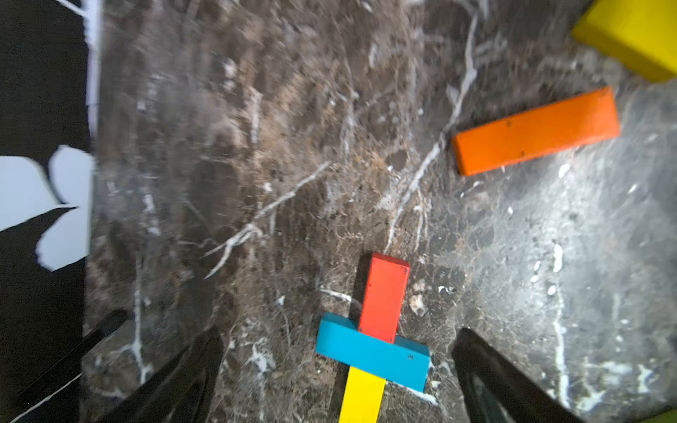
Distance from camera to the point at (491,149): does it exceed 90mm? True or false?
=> True
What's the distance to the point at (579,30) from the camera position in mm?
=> 152
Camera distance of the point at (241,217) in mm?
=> 229
